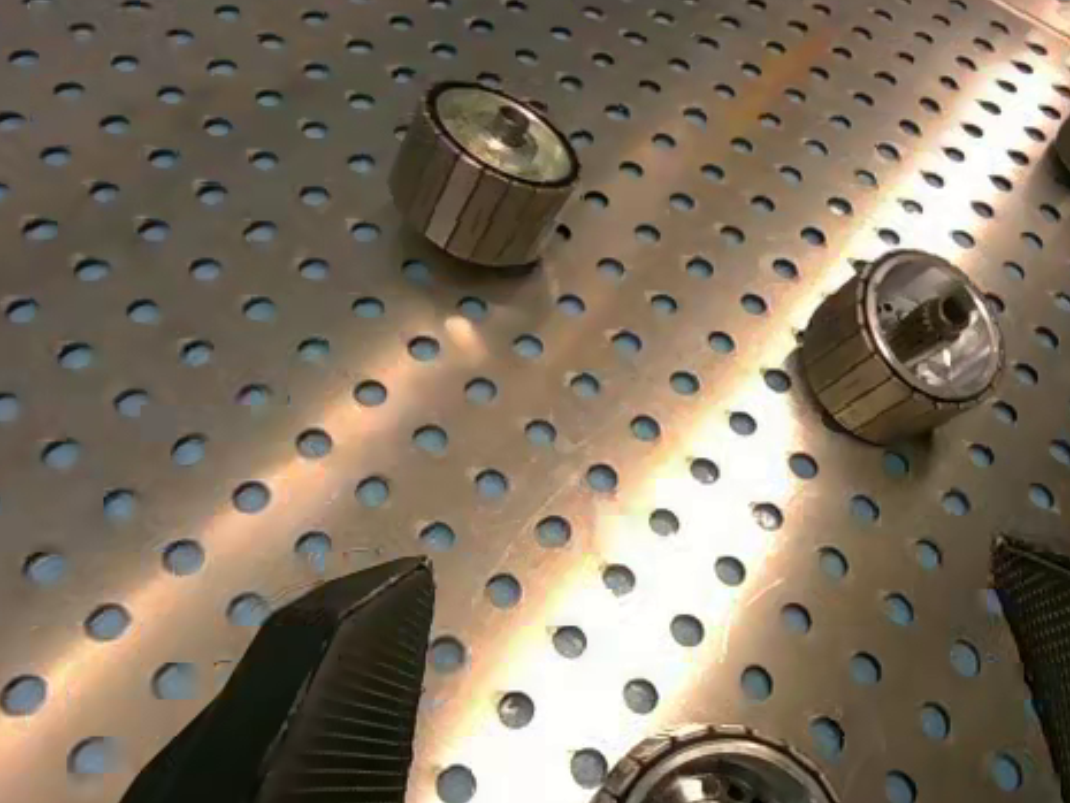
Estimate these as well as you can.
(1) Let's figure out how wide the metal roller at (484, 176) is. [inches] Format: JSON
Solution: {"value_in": 1.4}
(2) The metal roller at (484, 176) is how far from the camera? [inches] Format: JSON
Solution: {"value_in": 7.4}
